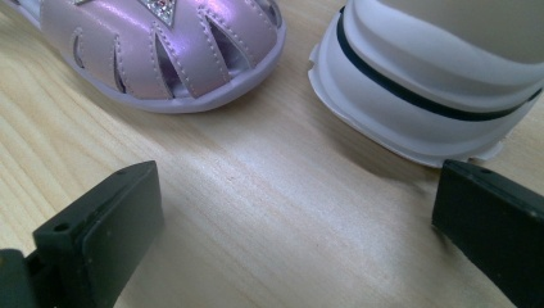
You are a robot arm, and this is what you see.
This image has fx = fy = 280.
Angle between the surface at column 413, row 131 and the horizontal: 76 degrees
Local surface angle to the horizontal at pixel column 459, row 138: 73 degrees
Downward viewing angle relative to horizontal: 64 degrees
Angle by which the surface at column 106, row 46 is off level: 46 degrees
